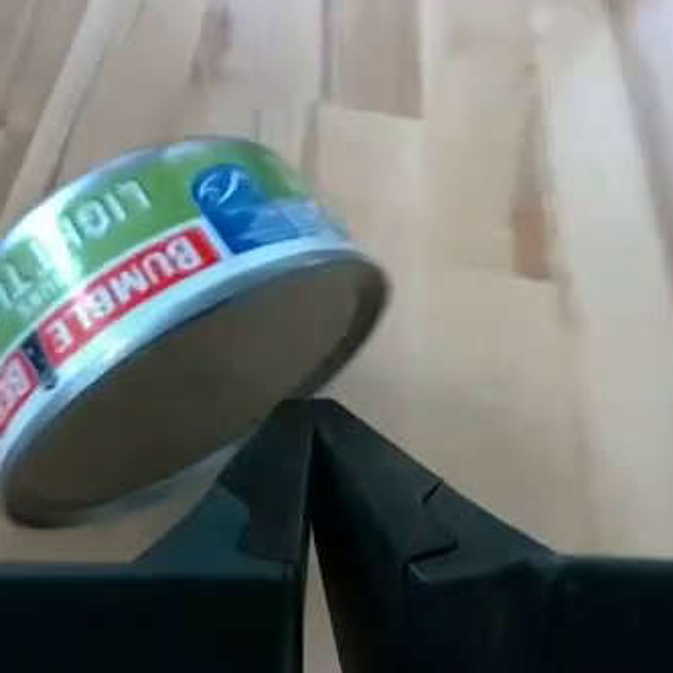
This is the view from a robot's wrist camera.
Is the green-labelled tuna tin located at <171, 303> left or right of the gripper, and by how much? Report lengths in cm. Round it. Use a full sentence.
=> The lateral move that lines the hand up with the green-labelled tuna tin located at <171, 303> is 2 cm left.
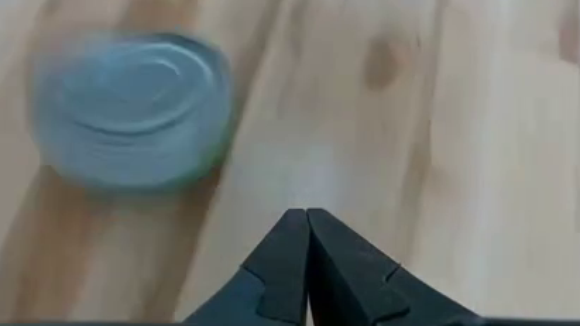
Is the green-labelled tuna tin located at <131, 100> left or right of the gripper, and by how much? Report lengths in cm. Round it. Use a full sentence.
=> The lateral move that lines the hand up with the green-labelled tuna tin located at <131, 100> is 8 cm left.
